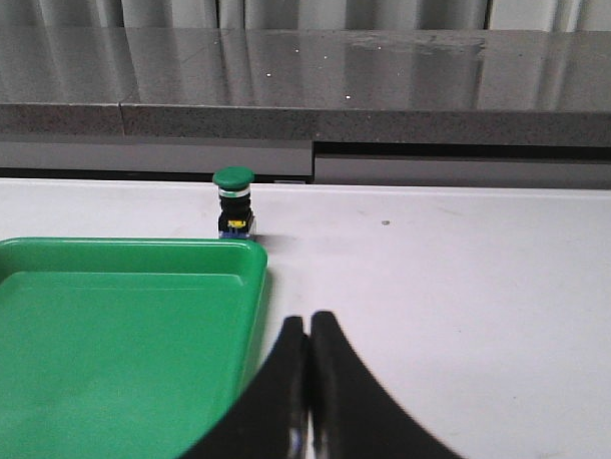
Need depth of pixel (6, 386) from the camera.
33.9cm
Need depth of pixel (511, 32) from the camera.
97.0cm
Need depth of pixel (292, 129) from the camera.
56.9cm
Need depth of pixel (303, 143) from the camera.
58.2cm
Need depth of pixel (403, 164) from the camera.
59.2cm
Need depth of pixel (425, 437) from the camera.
6.8cm
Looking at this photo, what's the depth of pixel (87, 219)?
53.6cm
